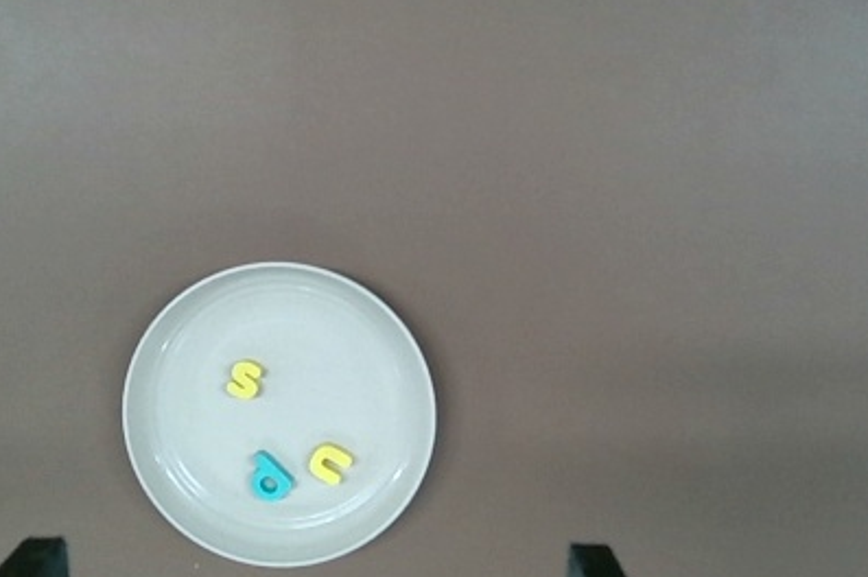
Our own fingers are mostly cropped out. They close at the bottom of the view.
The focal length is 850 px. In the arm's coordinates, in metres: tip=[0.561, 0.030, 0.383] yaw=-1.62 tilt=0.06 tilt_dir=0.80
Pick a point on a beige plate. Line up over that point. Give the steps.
Beige plate: pixel (333, 318)
Where the gripper would land: (383, 306)
Offset right in the picture ≈ -0.032 m
Offset up in the picture ≈ -0.010 m
Picture right, in the arm's axes = (cos(yaw), sin(yaw)) = (cos(-1.62), sin(-1.62)) = (-0.049, -0.999)
Picture up, in the arm's axes = (-sin(yaw), cos(yaw)) = (0.999, -0.049)
Move = offset right * picture right + offset up * picture up = -0.032 * (-0.049, -0.999) + (-0.010) * (0.999, -0.049) = (-0.008, 0.032) m
Goal = tip + move = (0.561, 0.030) + (-0.008, 0.032) = (0.553, 0.062) m
Distance to move = sqrt((-0.008)^2 + 0.032^2) = 0.033 m
Lined up to begin with (within 0.02 m)? 0.033 >= 0.02, so no
